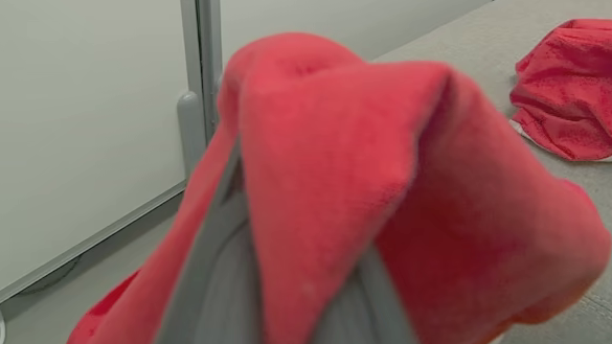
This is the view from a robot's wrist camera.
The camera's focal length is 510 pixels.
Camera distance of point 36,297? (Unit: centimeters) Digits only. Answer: 79.1
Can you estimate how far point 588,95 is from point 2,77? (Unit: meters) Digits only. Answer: 0.608
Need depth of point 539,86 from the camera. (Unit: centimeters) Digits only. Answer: 47.2
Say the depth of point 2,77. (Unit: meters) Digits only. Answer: 0.566
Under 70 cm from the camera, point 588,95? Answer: yes
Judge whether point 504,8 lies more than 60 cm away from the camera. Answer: yes
